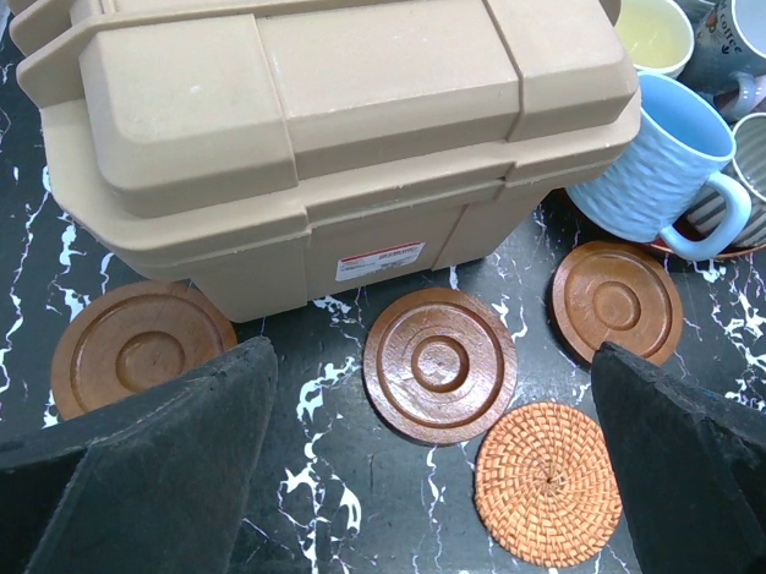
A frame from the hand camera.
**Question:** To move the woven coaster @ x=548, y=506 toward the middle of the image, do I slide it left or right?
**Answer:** Left

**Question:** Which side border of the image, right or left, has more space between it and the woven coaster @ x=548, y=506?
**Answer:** Left

